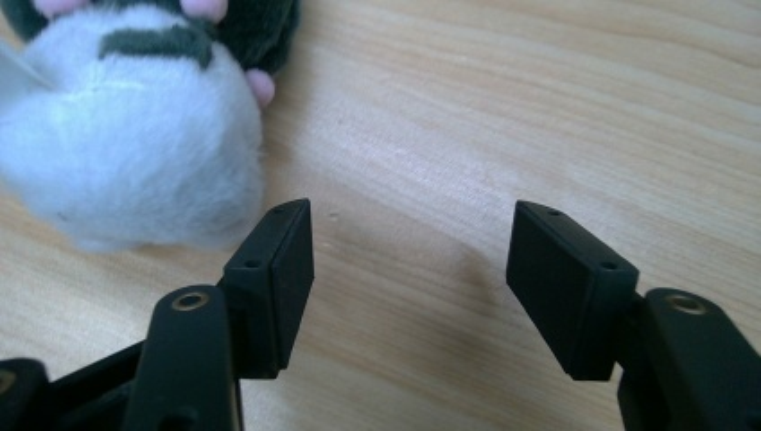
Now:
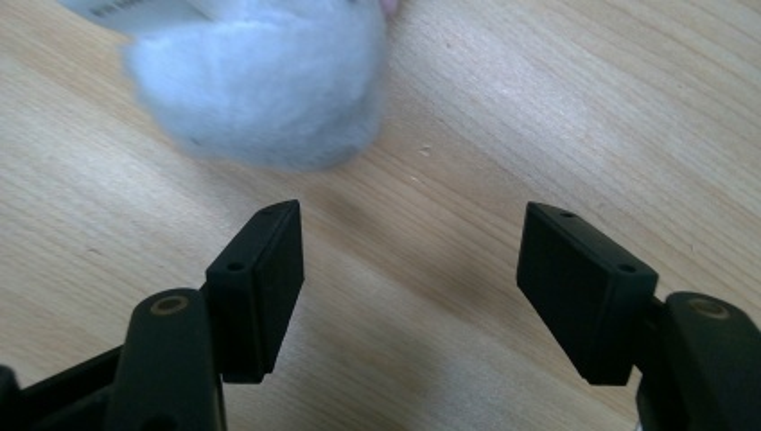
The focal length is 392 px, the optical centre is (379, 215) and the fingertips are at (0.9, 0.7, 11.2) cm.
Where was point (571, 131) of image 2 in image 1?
[471, 175]
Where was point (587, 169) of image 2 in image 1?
[496, 206]
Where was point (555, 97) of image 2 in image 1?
[447, 148]
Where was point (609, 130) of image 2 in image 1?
[506, 167]
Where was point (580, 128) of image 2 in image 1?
[479, 170]
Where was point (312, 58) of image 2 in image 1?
[159, 114]
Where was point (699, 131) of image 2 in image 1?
[589, 155]
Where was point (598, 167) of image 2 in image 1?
[506, 203]
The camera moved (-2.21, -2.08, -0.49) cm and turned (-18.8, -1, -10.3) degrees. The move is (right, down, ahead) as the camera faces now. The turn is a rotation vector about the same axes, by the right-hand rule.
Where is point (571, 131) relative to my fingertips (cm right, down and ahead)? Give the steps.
Match in image 1: (471, 175)
Lens distortion: small
Corrected for the turn = (471, 175) rotated by (18.8, 1, 10.3) degrees = (505, 56)
Shift in y = 56 - 131 = -75 px
Pixels from centre = 56 - 215 = -159 px
Depth = (focal length · move down - pixels from centre · move ahead) / shift = (392 · (-2.08) - (-159) · (-0.49)) / (-75) = (-815.36 - 77.91) / (-75) = -893.27 / (-75) = 11.9 cm
Right of the camera = (x - centre x) · depth / focal length = (571 - 379) · 11.9 / 392 = 5.8 cm
Down from the camera = (y - centre y) · depth / focal length = (131 - 215) · 11.9 / 392 = -2.6 cm
Offset = (right, down, depth) - fingertips = (5.8, -2.6, 11.9) - (0.9, 0.7, 11.2) = (4.9, -3.3, 0.7) cm
If I closed now, would that point be between the fingertips? no
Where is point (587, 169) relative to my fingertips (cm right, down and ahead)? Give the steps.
Match in image 1: (496, 206)
Lens distortion: small
Corrected for the turn = (496, 206) rotated by (18.8, 1, 10.3) degrees = (522, 96)
Shift in y = 96 - 169 = -73 px
Pixels from centre = 96 - 215 = -119 px
Depth = (focal length · move down - pixels from centre · move ahead) / shift = (392 · (-2.08) - (-119) · (-0.49)) / (-73) = (-815.36 - 58.31) / (-73) = -873.67 / (-73) = 12.0 cm
Right of the camera = (x - centre x) · depth / focal length = (587 - 379) · 12.0 / 392 = 6.4 cm
Down from the camera = (y - centre y) · depth / focal length = (169 - 215) · 12.0 / 392 = -1.4 cm
Offset = (right, down, depth) - fingertips = (6.4, -1.4, 12.0) - (0.9, 0.7, 11.2) = (5.5, -2.1, 0.8) cm
If I closed now, would that point be between the fingertips? no
